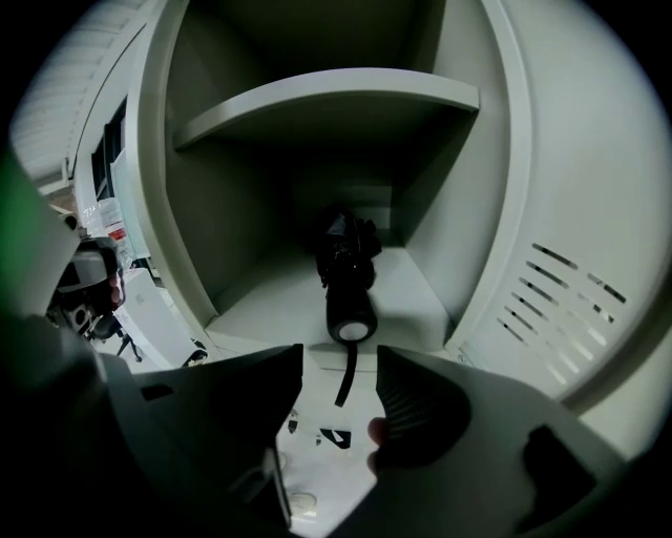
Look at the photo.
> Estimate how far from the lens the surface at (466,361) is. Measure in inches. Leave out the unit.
3.6
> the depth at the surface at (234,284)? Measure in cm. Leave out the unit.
21.3
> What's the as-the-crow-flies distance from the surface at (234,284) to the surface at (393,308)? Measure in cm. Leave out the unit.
22.1
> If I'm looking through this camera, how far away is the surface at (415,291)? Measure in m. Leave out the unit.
0.188
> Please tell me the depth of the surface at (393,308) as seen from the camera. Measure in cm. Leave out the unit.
16.4
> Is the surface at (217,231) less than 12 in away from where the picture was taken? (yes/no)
yes
